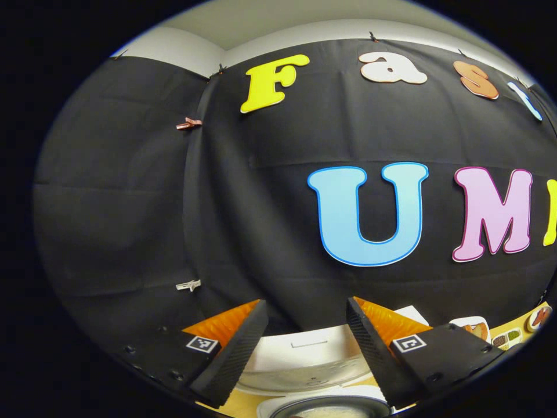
i need the depth for the spot at (325, 161)
Answer: 47.8 centimetres.
Would the spot at (295, 309) be more than 32 centimetres from the camera in this shot? Return a boolean.
Answer: True
How far back from the lens is the spot at (177, 200)?
Answer: 62.0 centimetres.
closer to camera: the spot at (375, 191) or the spot at (253, 198)?
Answer: The spot at (375, 191).
Say which is nearer to the lens: the spot at (242, 280) or the spot at (417, 235).
Answer: The spot at (417, 235).
Could you tell me how far apart the spot at (253, 198) and the spot at (375, 191) really are?
Answer: 35.6 centimetres.
